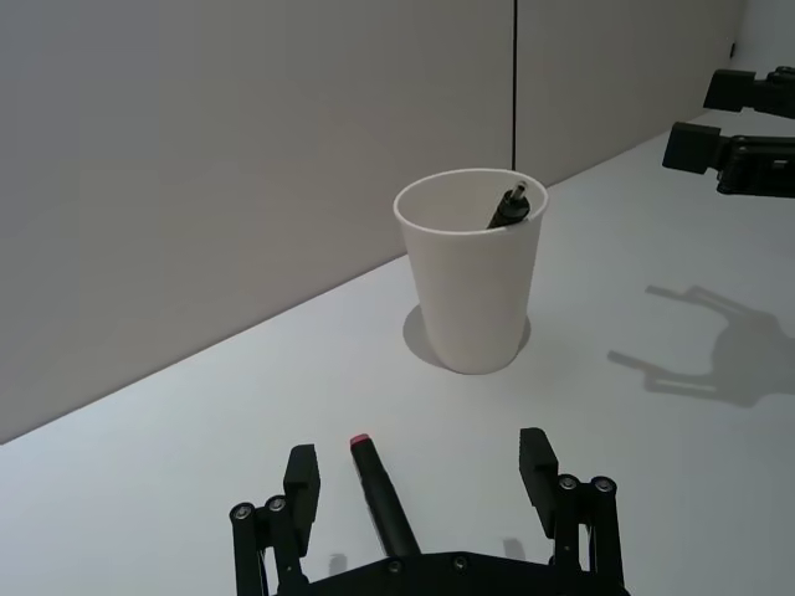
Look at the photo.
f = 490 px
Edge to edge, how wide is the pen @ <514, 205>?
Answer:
1.6 cm
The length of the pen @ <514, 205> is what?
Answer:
2.3 cm
